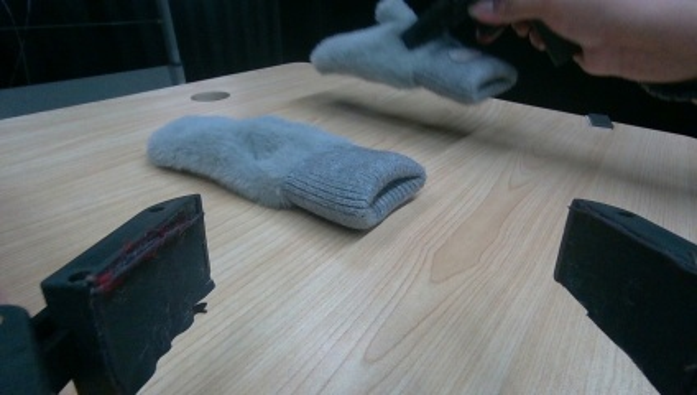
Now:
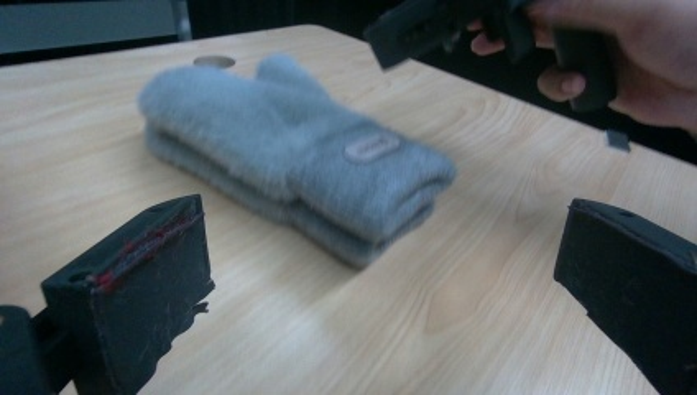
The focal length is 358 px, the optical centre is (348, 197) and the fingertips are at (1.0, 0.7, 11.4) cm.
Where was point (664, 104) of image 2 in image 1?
[623, 57]
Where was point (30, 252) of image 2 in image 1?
[40, 250]
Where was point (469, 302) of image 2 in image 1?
[471, 254]
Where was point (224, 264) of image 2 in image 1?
[227, 245]
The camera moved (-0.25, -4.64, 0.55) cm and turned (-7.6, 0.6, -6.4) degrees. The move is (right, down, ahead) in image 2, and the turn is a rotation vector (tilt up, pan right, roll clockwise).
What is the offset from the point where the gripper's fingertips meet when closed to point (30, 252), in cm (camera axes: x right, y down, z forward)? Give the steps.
Match in image 1: (40, 250)
Lens distortion: small
With the camera's turn undone = (40, 250) rotated by (7.6, -0.6, 6.4) degrees = (33, 168)
Shift in y = 168 - 252 = -84 px
Pixels from centre = 168 - 197 = -29 px
Depth = (focal length * move down - pixels from centre * move ahead) / shift = (358 * (-4.64) - (-29) * 0.55) / (-84) = (-1661.12 - (-15.95)) / (-84) = -1645.17 / (-84) = 19.6 cm
Right of the camera ≈ -17.6 cm
Down from the camera ≈ 3.0 cm
From the fingertips = (right, down, depth) - fingertips = (-17.6, 3.0, 19.6) - (1.0, 0.7, 11.4) = (-18.6, 2.3, 8.2) cm
Between the fingers? no
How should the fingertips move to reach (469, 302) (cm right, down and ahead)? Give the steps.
Match in image 1: (471, 254)
Lens distortion: small
With the camera's turn undone = (471, 254) rotated by (7.6, -0.6, 6.4) degrees = (461, 219)
Shift in y = 219 - 302 = -83 px
Pixels from centre = 219 - 197 = 22 px
Depth = (focal length * move down - pixels from centre * move ahead) / shift = (358 * (-4.64) - 22 * 0.55) / (-83) = (-1661.12 - 12.1) / (-83) = -1673.22 / (-83) = 20.2 cm
Right of the camera = (x - centre x) * depth / focal length = (469 - 348) * 20.2 / 358 = 6.8 cm
Down from the camera = (y - centre y) * depth / focal length = (302 - 197) * 20.2 / 358 = 5.9 cm
From the fingertips = (right, down, depth) - fingertips = (6.8, 5.9, 20.2) - (1.0, 0.7, 11.4) = (5.8, 5.2, 8.8) cm
Between the fingers? no
